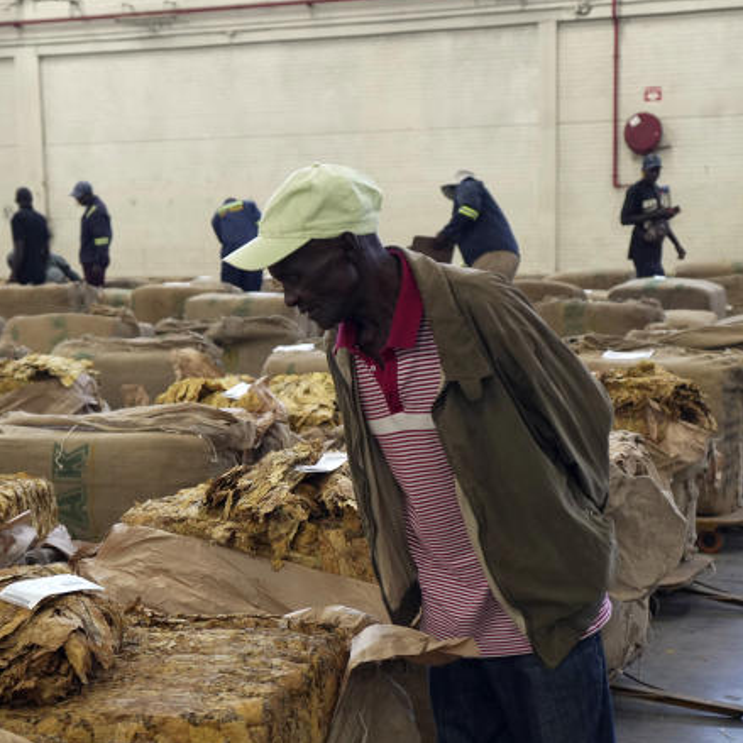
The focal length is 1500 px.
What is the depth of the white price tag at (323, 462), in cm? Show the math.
Edges: (304, 474), (345, 452)
True span ≈ 11.4 cm
Span in the image = √((345 − 304)² + (474 − 452)²) = 47 px
Distance = focal length × true span / span in the image = 1500 × 11.4 / 47 = 363.8 cm
